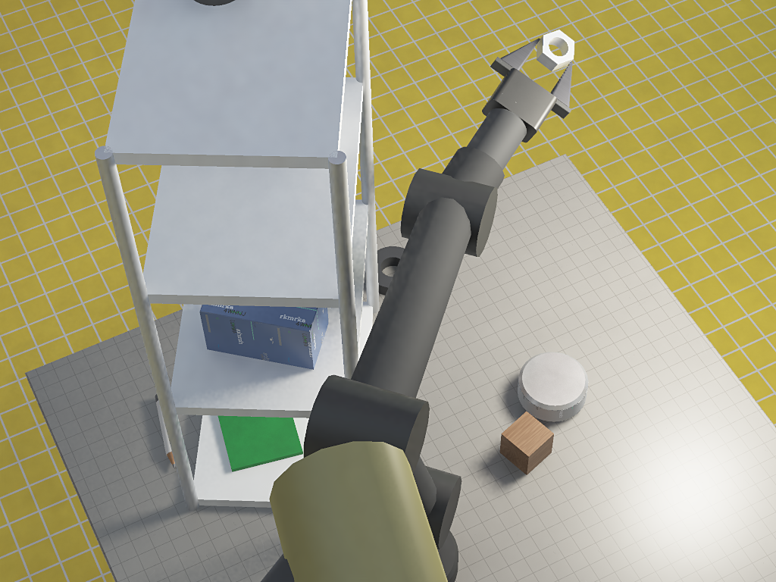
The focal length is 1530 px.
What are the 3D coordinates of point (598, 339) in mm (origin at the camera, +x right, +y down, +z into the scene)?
(267, 62, 1941)

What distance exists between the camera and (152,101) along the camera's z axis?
52.72 inches

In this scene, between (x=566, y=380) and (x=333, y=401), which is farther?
(x=566, y=380)

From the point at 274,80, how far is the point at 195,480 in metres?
0.631

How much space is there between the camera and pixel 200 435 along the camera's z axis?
185.0 cm

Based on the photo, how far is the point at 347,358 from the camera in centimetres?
153.1

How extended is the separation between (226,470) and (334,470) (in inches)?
31.75

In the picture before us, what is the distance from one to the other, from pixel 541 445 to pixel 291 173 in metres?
0.479

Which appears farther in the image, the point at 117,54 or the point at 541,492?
the point at 117,54

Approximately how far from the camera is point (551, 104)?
1731 mm

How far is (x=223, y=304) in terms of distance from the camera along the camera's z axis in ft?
4.846

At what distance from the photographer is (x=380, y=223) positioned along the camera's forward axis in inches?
119.32

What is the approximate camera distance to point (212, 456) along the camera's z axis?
1.832 metres

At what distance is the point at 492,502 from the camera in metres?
1.806

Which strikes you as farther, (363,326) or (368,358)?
(363,326)

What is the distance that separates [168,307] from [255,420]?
1103 millimetres

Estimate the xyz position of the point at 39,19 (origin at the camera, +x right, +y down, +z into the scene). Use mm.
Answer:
(-774, -604, 3394)
